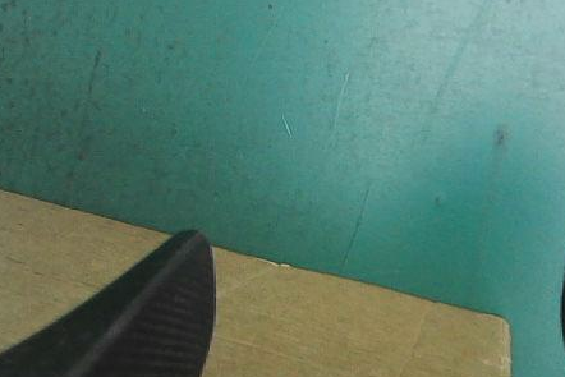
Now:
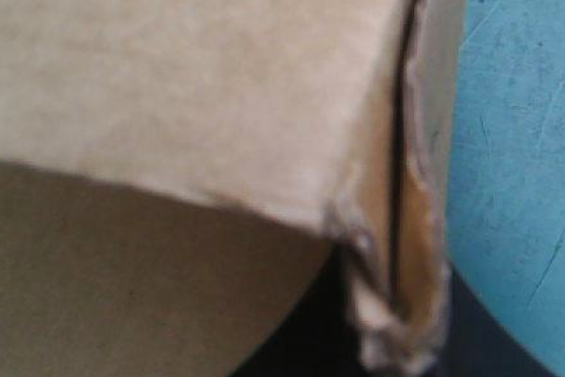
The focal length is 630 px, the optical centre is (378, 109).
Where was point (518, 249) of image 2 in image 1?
[325, 230]
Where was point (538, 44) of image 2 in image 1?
[324, 41]
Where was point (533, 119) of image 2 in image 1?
[327, 113]
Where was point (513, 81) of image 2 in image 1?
[306, 79]
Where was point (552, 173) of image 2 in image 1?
[348, 159]
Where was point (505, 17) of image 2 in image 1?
[293, 19]
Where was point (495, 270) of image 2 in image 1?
[308, 250]
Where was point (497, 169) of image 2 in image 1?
[301, 162]
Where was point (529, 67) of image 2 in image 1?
[319, 64]
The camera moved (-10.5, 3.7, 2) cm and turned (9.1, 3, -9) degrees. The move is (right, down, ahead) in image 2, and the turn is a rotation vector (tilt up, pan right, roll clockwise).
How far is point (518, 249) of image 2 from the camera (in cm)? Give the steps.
In image 1: (325, 230)
Lens distortion: small
With the camera's turn undone = (325, 230) rotated by (-9.1, -3, 9) degrees = (261, 326)
Disparity in x = 261 − 518 = -257 px
Pixels from centre = 261 − 378 = -117 px
Depth = (focal length × move right − pixels from centre × move ahead) ÷ disparity = (630 × (-10.5) − (-117) × 2) ÷ (-257) = (-6615 − (-234)) ÷ (-257) = -6381 ÷ (-257) = 24.8 cm
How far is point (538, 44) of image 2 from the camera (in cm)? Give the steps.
In image 1: (324, 41)
Lens distortion: small
With the camera's turn undone = (324, 41) rotated by (-9.1, -3, 9) degrees = (295, 131)
Disparity in x = 295 − 538 = -243 px
Pixels from centre = 295 − 378 = -83 px
Depth = (focal length × move right − pixels from centre × move ahead) ÷ disparity = (630 × (-10.5) − (-83) × 2) ÷ (-243) = (-6615 − (-166)) ÷ (-243) = -6449 ÷ (-243) = 26.5 cm
